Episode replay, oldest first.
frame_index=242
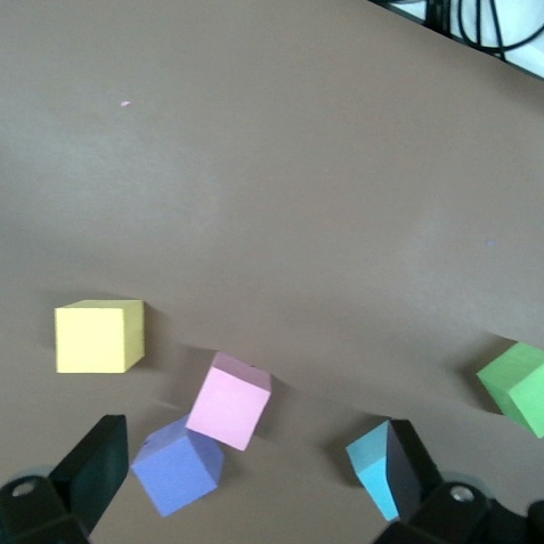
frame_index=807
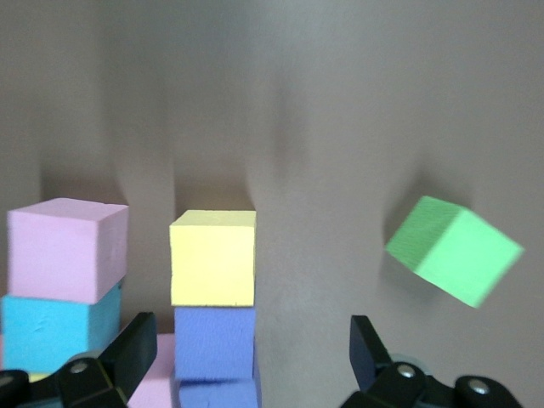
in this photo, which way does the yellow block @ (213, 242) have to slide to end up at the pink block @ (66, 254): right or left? left
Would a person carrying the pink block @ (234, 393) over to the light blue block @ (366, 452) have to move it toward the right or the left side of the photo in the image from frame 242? right
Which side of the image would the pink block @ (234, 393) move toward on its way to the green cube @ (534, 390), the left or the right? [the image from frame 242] right
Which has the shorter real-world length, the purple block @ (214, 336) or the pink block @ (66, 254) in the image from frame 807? purple block
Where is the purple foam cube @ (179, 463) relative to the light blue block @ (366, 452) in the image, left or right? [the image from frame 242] left
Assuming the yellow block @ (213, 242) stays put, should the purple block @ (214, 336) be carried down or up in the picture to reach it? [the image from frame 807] up
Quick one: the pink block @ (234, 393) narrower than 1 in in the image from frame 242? No.
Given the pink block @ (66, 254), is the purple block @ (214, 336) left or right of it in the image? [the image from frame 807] right
